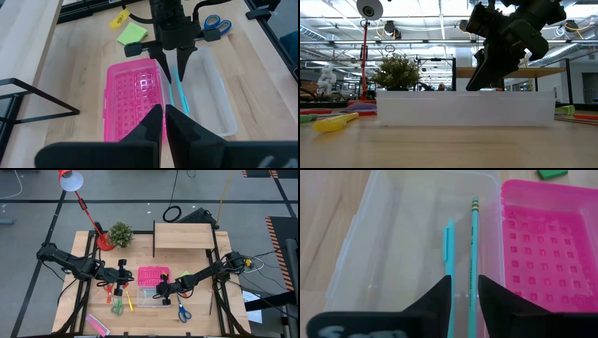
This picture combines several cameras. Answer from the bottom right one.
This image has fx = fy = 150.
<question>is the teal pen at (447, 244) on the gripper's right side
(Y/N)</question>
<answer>N</answer>
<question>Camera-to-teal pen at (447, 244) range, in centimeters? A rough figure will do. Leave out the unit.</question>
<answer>16</answer>
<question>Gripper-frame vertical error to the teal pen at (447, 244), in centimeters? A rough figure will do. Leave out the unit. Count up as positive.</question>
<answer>1</answer>
